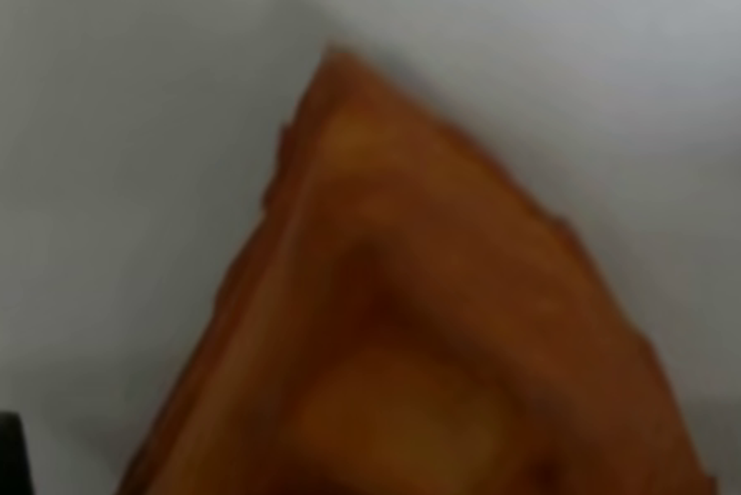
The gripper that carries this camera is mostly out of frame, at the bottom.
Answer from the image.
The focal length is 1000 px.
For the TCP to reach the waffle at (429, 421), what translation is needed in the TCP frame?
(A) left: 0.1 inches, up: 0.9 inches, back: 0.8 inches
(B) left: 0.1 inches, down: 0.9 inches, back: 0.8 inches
(A)
